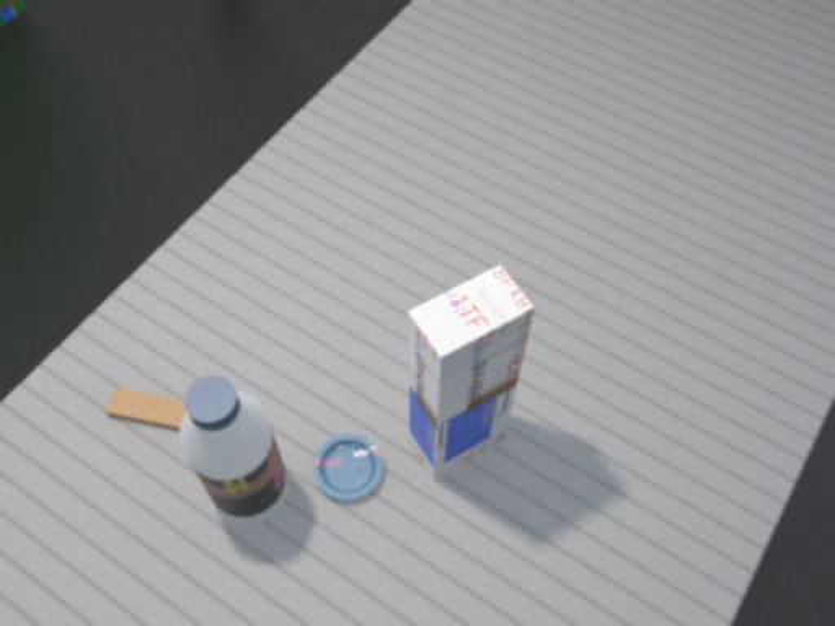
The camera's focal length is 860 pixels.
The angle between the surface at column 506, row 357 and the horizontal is 90°.
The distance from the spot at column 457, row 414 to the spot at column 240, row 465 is 13.8 centimetres.
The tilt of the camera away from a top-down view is 32°.
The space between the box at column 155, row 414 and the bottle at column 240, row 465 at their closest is 2.8 centimetres.
